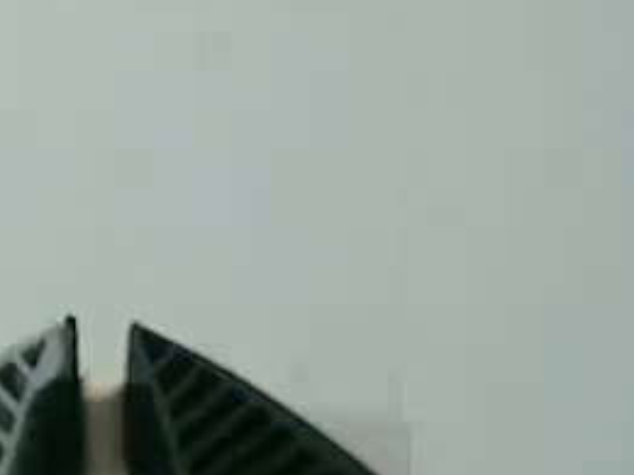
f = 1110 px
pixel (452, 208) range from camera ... 514 millimetres
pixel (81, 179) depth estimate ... 482 millimetres
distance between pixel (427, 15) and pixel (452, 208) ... 91 millimetres
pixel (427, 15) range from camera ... 522 millimetres
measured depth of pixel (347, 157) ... 507 millimetres
